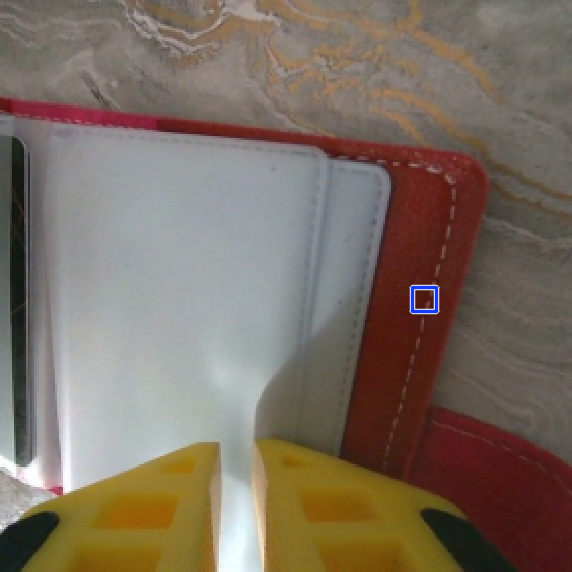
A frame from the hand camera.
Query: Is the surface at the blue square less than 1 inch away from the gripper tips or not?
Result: no
